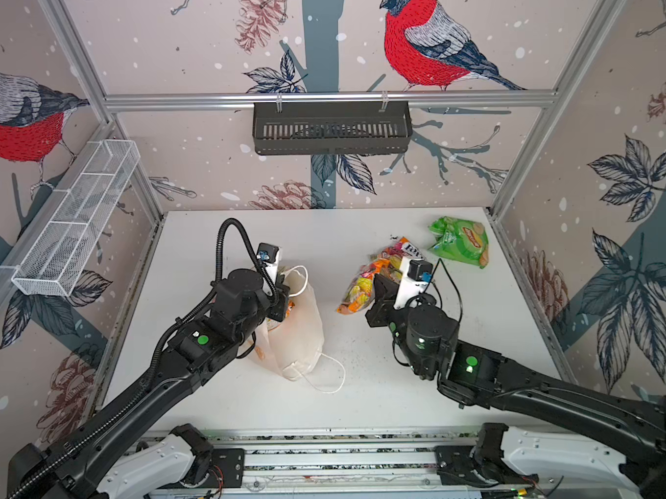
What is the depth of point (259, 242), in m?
0.634
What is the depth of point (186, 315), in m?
0.563
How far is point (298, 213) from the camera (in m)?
1.249
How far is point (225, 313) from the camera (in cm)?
53.9
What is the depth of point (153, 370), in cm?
47.9
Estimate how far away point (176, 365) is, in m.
0.496
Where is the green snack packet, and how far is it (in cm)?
(465, 241), 103.5 cm
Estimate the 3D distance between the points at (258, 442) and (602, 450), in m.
0.632
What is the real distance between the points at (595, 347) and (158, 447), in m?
0.962
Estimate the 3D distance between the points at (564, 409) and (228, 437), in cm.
66.0
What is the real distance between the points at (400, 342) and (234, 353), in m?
0.270
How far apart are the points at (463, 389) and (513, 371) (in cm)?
7.4
